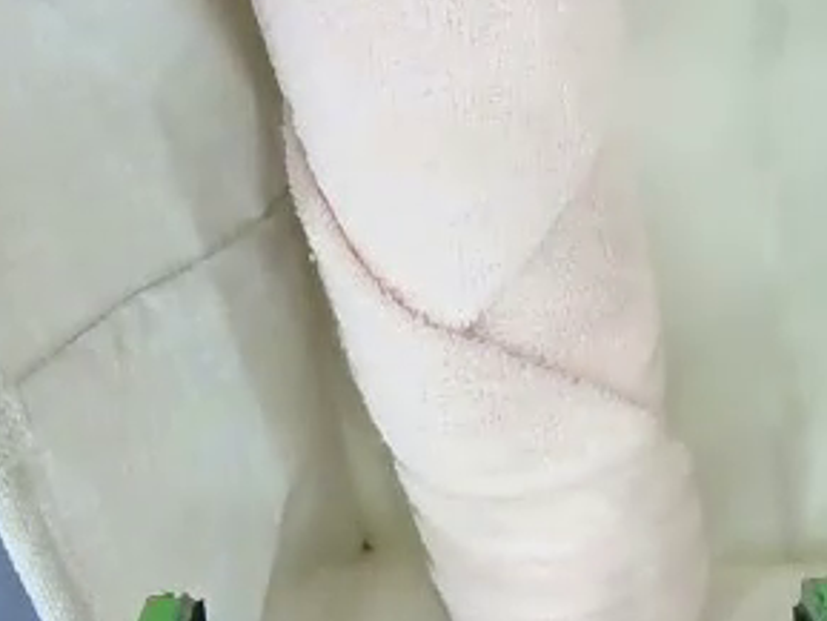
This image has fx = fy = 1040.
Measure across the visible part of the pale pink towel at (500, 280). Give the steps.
Actual span ≈ 7.0 cm
Edge pixels: (335, 313), (644, 252)
Span in the image = √((644 - 335)² + (313 - 252)²) = 315 px
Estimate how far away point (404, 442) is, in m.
0.24
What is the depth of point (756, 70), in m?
0.24
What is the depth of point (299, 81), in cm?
20.0
